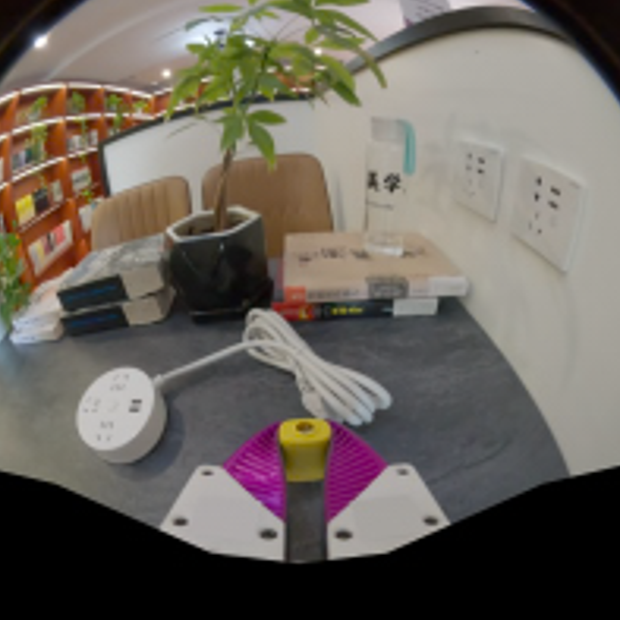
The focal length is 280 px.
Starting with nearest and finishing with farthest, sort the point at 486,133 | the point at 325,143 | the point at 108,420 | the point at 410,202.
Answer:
the point at 108,420
the point at 486,133
the point at 410,202
the point at 325,143

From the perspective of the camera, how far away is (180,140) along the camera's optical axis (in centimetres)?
105.7

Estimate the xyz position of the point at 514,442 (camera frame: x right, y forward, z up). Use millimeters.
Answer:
(192, 176, -121)

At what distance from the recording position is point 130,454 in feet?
0.57

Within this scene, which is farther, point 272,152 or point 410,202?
point 410,202

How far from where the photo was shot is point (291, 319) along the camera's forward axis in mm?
330

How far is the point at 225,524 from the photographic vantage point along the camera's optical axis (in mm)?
61

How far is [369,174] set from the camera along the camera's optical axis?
310 mm

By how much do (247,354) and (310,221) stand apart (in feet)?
2.24

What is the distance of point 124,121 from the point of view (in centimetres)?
231.7

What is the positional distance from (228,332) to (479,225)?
0.34 meters

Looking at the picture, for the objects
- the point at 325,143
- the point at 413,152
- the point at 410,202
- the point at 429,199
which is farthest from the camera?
the point at 325,143

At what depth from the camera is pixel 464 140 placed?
259 millimetres

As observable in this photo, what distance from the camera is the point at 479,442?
18.6cm

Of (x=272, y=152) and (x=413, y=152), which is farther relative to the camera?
(x=413, y=152)

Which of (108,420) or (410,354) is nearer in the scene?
(108,420)

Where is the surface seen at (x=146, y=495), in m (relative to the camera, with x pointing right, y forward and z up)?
(-0.133, 0.155, -0.153)

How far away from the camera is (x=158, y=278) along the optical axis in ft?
1.03

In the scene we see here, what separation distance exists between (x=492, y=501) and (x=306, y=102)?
1.49 meters

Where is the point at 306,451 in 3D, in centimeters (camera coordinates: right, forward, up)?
(-0.1, 12.2, -6.9)

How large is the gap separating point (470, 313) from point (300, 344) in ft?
0.80

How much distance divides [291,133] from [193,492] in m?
1.41

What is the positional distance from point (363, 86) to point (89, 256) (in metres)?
0.71
